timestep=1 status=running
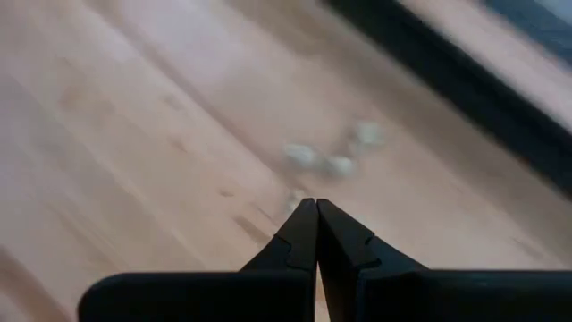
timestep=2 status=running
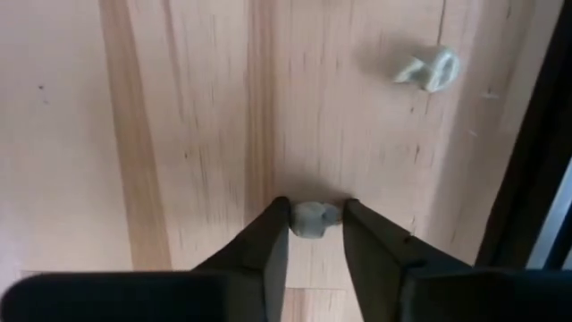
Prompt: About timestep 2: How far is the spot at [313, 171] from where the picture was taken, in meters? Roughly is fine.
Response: 0.09

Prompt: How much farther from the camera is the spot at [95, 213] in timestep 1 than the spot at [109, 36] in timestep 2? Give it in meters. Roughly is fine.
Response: 0.15

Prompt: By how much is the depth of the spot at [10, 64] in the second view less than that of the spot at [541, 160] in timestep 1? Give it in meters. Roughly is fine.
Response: 0.06

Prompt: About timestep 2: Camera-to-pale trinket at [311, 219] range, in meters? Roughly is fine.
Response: 0.09

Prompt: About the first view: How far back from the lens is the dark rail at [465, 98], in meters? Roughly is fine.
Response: 0.14

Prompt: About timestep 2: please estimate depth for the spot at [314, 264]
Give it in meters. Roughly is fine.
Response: 0.10

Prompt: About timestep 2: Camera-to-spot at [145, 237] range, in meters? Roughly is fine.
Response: 0.09

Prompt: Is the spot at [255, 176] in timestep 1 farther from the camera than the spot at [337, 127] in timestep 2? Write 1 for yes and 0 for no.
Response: 1

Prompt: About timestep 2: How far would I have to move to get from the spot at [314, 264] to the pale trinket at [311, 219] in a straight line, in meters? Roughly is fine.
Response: 0.02

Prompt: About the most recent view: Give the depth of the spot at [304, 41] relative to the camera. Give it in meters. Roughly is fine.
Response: 0.08

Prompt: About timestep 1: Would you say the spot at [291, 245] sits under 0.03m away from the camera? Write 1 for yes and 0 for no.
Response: 0

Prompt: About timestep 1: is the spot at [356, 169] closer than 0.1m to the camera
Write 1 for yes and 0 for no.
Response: 0

